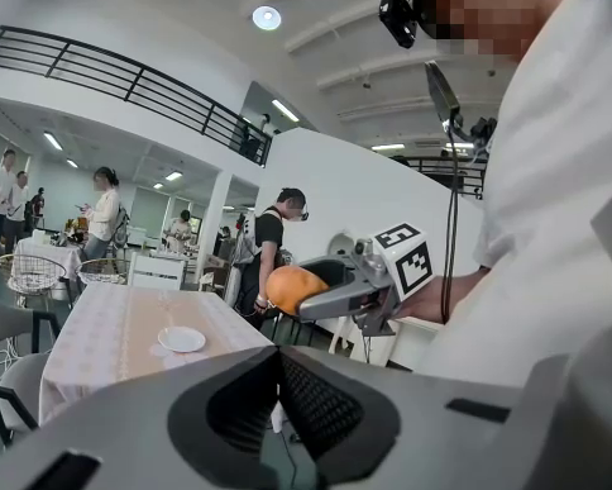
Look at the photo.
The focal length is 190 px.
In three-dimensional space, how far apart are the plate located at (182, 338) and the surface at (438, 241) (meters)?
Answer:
Approximately 2.40 metres
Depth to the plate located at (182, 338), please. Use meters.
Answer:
Approximately 0.45 metres
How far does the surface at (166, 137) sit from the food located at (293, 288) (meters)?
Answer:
Approximately 3.22 metres
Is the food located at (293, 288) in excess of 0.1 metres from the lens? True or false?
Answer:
True
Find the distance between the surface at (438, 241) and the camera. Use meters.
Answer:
Approximately 1.96 metres
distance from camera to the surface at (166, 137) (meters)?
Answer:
Approximately 2.14 metres
